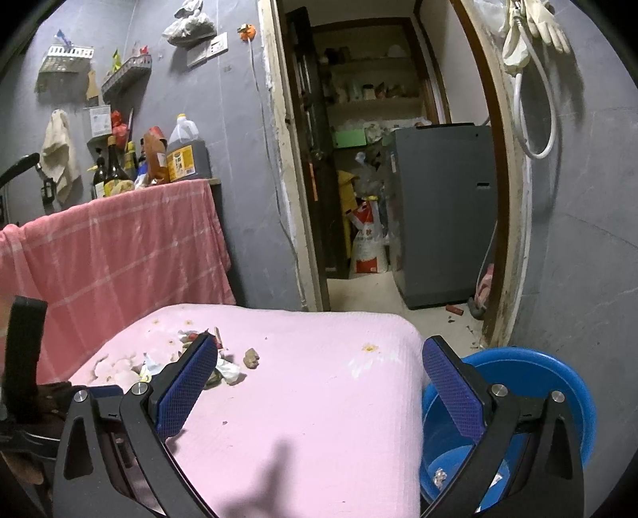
Weighing the spot at (378, 324) against the spot at (305, 358) for camera distance, the nearer is the spot at (305, 358).
The 3D distance between the spot at (305, 358) and the spot at (358, 453) comes to 12.7 centimeters.
Straight-line distance, the spot at (428, 169) to the spot at (409, 426): 99.0 centimeters.
Between the spot at (253, 143) and the spot at (409, 426), the nearer to the camera turns out to be the spot at (409, 426).
In camera coordinates, the spot at (428, 169) has a depth of 89.1 centimeters.
